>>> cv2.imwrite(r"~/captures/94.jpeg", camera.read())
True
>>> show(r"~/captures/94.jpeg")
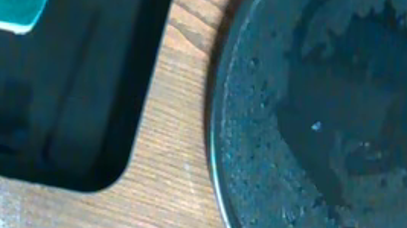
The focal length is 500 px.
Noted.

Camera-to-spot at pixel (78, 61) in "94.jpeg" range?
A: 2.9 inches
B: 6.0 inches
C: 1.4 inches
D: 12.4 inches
D
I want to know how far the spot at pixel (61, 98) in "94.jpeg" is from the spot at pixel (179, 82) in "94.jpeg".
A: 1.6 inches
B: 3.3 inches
B
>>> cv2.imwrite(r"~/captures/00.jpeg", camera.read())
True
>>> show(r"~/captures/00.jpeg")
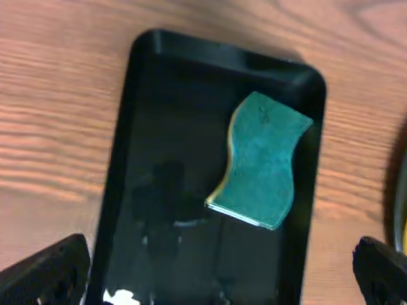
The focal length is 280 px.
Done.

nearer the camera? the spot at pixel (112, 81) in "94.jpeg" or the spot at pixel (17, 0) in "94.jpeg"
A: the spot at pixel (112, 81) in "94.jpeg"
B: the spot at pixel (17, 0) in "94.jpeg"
B
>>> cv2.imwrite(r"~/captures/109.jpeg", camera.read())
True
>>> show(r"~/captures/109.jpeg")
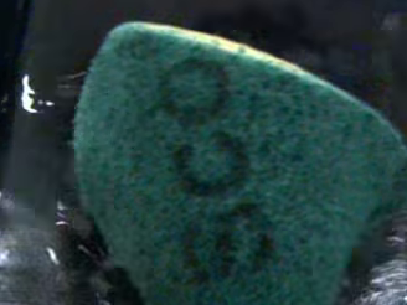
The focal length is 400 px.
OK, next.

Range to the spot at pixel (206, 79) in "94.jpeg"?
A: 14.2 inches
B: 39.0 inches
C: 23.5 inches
A
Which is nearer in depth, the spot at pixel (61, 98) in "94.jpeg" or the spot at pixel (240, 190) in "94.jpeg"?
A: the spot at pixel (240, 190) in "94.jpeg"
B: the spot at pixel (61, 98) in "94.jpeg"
B
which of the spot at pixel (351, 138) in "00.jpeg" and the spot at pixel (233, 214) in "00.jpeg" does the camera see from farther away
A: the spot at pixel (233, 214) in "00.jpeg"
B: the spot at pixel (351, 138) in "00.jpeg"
B
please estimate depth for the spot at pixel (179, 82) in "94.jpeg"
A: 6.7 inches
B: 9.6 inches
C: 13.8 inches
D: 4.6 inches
C
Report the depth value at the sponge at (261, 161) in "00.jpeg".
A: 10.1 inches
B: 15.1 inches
A
